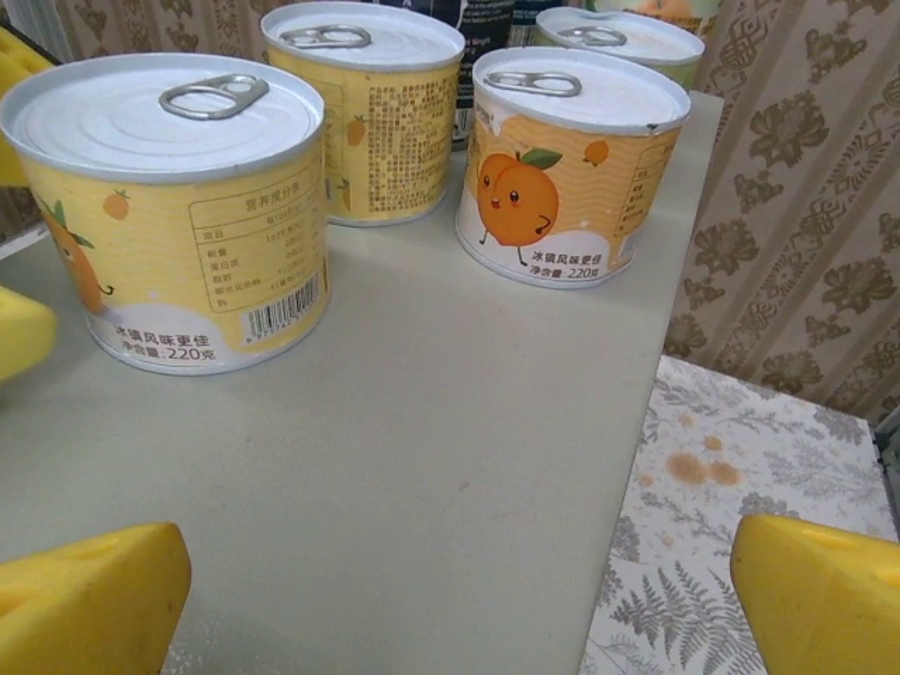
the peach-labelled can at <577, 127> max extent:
93 mm
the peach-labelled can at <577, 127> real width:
66 mm
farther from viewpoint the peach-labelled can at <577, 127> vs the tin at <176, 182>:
the peach-labelled can
